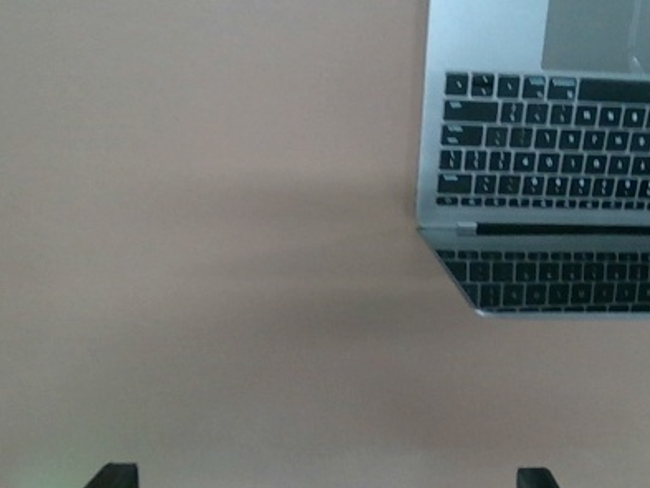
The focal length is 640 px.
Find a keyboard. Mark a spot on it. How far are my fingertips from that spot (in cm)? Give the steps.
Where the fingertips would meet: pixel (330, 479), depth ≈ 16.4 cm
Keyboard: pixel (533, 139), depth ≈ 48.0 cm
Forward = object depth − fingertip depth = 48.0 − 16.4 = 31.6 cm
Right of the fingertips ≈ 13.2 cm
Down from the fingertips ≈ -13.5 cm
Straight-line distance = √(forward² + right² + down²) = √(31.6² + 13.2² + (-13.5)²) = 36.8 cm
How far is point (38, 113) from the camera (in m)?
0.450
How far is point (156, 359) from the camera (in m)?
0.521
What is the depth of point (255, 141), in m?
0.469
